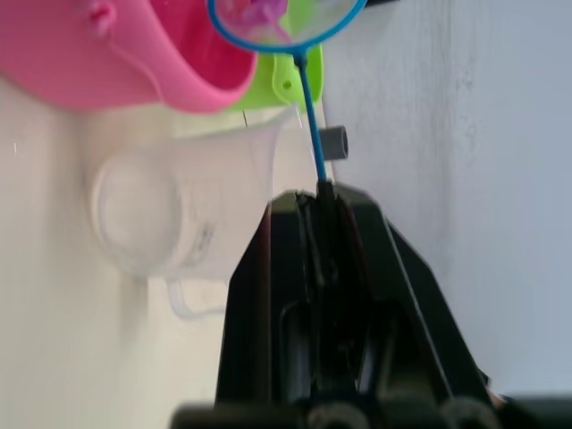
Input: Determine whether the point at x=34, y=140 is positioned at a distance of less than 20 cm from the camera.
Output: Yes.
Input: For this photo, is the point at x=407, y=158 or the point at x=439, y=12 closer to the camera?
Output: point at x=439, y=12
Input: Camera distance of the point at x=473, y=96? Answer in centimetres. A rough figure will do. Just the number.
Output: 62
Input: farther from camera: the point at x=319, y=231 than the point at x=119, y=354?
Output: No.
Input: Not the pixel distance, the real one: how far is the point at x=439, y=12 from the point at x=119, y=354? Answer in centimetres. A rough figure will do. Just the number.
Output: 68
